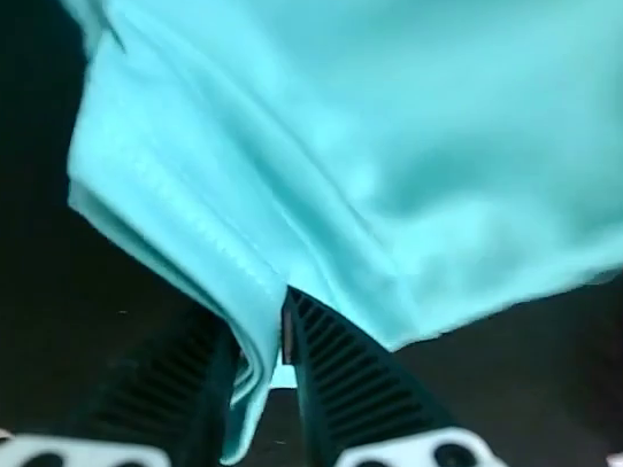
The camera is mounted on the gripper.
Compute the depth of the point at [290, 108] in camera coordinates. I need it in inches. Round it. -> 6 inches
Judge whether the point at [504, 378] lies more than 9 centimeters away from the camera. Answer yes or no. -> yes
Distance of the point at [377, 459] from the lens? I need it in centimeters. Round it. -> 8 centimeters
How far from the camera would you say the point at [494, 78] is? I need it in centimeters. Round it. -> 16 centimeters
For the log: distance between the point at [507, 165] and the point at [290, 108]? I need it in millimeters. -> 71 millimeters
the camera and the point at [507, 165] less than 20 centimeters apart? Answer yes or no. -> yes
